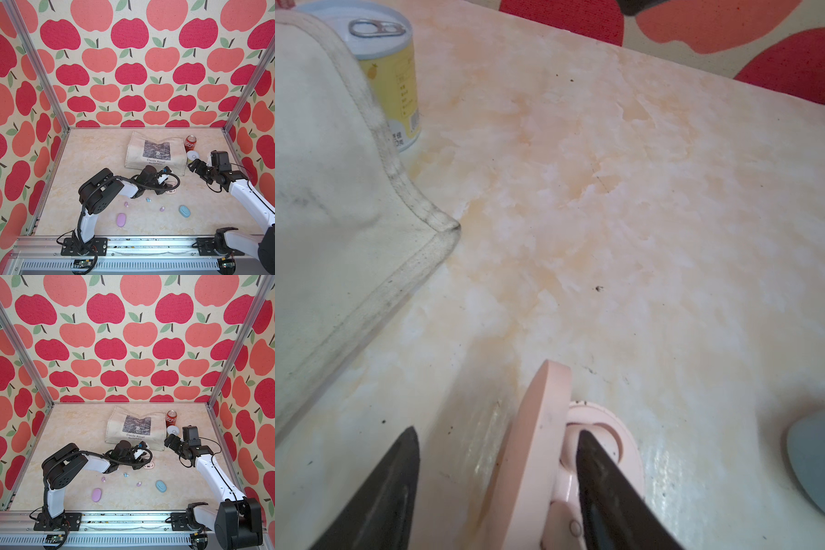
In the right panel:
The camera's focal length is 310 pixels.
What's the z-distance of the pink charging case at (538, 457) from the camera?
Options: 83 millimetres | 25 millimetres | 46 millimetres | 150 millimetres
83 millimetres
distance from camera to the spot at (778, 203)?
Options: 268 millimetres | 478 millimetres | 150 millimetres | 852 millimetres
268 millimetres
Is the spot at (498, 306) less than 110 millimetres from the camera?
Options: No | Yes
No
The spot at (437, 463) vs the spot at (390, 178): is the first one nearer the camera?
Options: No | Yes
Yes
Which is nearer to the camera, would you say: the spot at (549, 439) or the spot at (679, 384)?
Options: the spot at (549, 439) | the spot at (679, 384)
the spot at (549, 439)
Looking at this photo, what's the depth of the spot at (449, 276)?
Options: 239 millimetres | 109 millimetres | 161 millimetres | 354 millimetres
161 millimetres
